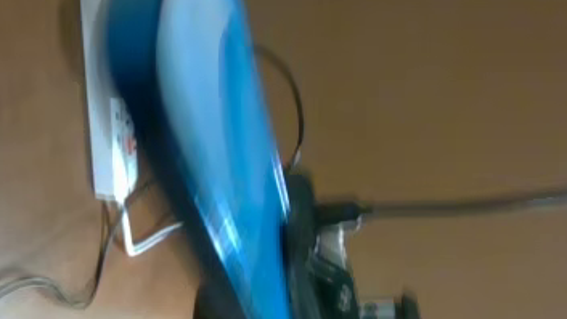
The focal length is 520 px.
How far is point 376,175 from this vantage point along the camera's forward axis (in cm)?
86.9

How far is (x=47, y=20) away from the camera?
0.41 meters

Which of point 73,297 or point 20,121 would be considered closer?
point 20,121

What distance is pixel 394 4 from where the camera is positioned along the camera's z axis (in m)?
0.81

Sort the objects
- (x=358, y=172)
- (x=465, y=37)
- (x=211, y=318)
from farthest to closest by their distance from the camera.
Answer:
(x=358, y=172) > (x=465, y=37) > (x=211, y=318)

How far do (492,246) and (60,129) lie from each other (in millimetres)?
691

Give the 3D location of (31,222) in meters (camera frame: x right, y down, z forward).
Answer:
(-0.209, 0.051, 0.405)

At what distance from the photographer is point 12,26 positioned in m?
0.37

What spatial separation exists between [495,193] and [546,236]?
102mm

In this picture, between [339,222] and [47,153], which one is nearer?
[339,222]

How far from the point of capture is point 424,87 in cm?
82.3

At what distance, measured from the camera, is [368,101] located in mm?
842

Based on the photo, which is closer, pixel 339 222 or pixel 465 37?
pixel 339 222

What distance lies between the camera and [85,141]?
48.7 centimetres

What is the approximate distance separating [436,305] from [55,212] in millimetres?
685

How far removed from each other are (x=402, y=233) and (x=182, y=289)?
37.1 cm

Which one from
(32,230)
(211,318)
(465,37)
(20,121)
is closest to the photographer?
(211,318)

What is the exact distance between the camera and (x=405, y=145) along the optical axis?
848mm

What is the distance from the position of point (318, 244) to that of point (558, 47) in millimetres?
667

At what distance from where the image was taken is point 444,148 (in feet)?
2.75

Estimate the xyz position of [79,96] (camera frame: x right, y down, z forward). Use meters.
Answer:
(-0.191, -0.059, 0.472)

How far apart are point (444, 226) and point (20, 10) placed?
70.4cm

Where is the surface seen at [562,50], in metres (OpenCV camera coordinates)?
(0.371, -0.144, 0.784)
